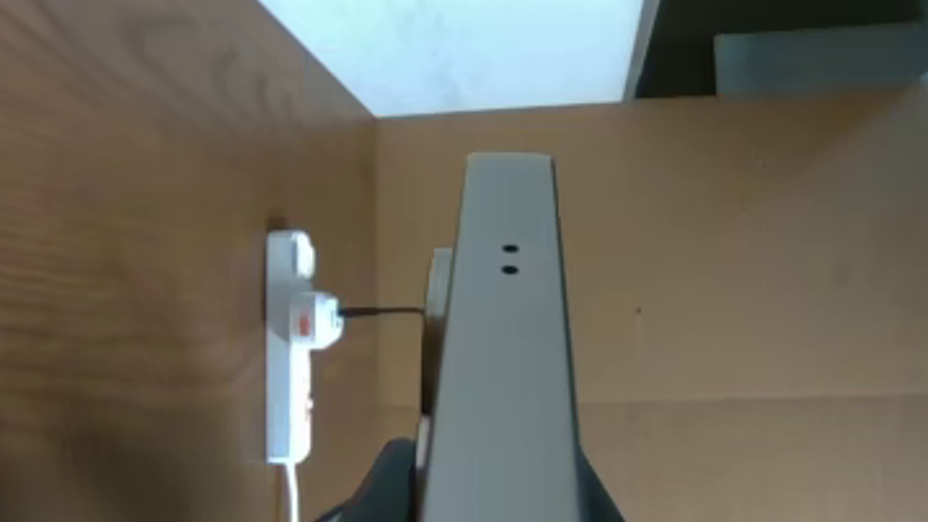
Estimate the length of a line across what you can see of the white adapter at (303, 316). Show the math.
True size ≈ 20.6 cm
Edge pixels: (303, 233), (303, 458)
Apparent size = 458 − 233 = 225 px
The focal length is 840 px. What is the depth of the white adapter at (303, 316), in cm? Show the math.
Distance from the camera = focal length × true size ÷ apparent size = 840 × 20.6 ÷ 225 = 76.9 cm
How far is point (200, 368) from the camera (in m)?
0.62
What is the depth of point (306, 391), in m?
0.78
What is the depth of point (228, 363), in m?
0.67
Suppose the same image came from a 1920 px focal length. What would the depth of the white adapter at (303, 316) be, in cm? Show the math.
Distance from the camera = focal length × true size ÷ apparent size = 1920 × 20.6 ÷ 225 = 175.8 cm
